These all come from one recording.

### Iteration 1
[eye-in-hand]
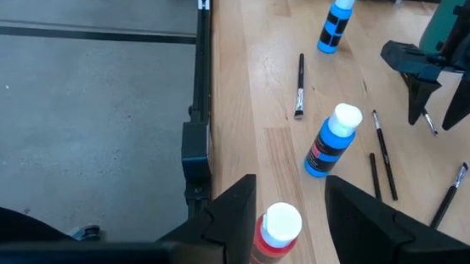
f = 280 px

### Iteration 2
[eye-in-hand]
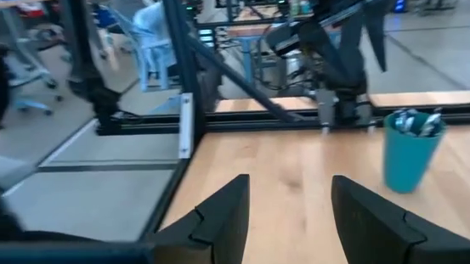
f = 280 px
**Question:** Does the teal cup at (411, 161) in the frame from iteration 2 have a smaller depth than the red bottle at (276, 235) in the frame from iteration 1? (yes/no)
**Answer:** No.

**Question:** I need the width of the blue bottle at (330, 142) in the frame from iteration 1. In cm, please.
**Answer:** 3

